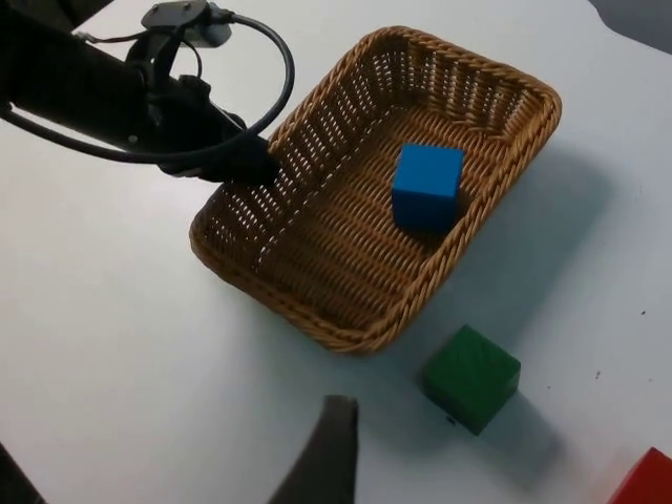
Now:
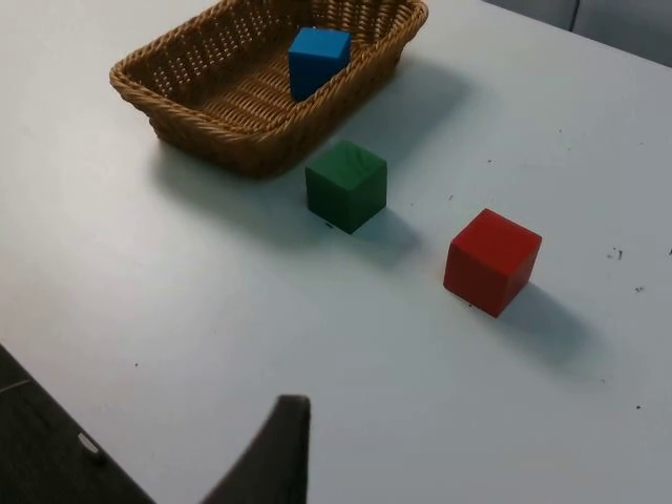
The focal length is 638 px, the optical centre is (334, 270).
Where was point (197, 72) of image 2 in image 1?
[283, 193]
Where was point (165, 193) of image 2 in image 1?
[261, 369]
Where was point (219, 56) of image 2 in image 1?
[306, 164]
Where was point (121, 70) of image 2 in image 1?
[201, 232]
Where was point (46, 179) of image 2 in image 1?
[133, 349]
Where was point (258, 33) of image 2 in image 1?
[348, 121]
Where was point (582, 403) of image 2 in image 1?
out of view
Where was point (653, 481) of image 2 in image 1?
out of view
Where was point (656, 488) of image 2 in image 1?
out of view
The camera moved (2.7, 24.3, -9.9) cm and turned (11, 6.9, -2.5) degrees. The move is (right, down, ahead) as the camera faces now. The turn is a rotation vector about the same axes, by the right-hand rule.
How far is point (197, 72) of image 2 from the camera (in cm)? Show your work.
In image 1: (283, 193)
Lens distortion: small
Without the rotation = (283, 193) rotated by (-11, -6.9, 2.5) degrees = (206, 312)
Parallax in y = 312 − 72 = 240 px
Pixels from centre = 312 − 270 = 42 px
Depth = (focal length × move down − pixels from centre × move ahead) ÷ parallax = (638 × 24.3 − 42 × (-9.9)) ÷ 240 = (15503.4 − (-415.8)) ÷ 240 = 15919.2 ÷ 240 = 66.3 cm
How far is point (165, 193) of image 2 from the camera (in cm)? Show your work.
In image 1: (261, 369)
Lens distortion: small
Without the rotation = (261, 369) rotated by (-11, -6.9, 2.5) degrees = (168, 499)
Parallax in y = 499 − 193 = 306 px
Pixels from centre = 499 − 270 = 229 px
Depth = (focal length × move down − pixels from centre × move ahead) ÷ parallax = (638 × 24.3 − 229 × (-9.9)) ÷ 306 = (15503.4 − (-2267.1)) ÷ 306 = 17770.5 ÷ 306 = 58.1 cm
